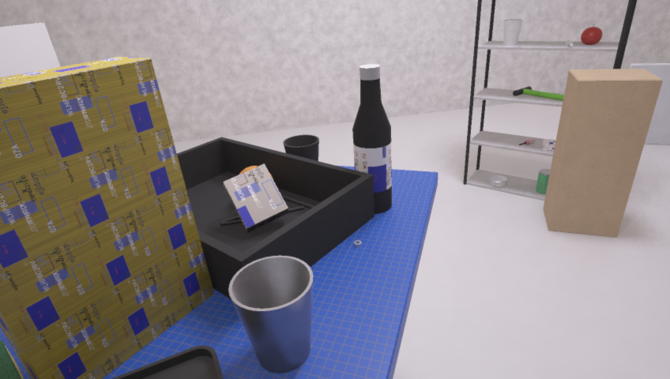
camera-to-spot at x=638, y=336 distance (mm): 1195
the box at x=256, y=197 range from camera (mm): 619
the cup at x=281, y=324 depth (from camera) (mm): 355
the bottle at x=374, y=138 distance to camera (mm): 597
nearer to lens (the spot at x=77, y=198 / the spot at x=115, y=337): spot at x=77, y=198
